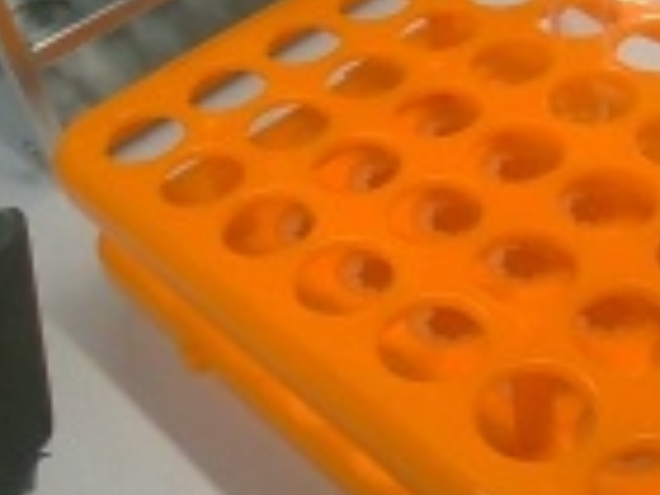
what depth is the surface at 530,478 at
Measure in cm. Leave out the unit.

14.4

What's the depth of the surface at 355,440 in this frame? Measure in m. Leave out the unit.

0.164

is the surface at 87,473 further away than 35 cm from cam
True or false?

false

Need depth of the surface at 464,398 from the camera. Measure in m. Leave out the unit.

0.156

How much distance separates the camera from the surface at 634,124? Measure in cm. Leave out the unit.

19.7

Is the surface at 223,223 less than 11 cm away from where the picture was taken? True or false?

false

